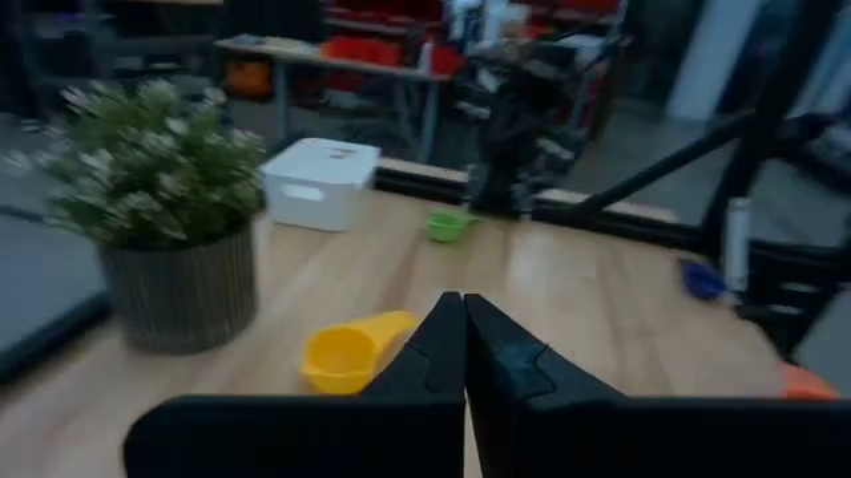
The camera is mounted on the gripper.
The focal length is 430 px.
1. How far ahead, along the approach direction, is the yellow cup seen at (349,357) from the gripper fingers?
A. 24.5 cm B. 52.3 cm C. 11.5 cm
A.
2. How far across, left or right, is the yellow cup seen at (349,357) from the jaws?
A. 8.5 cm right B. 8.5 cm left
B.
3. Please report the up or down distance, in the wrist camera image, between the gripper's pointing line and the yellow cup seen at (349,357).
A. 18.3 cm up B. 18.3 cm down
B.
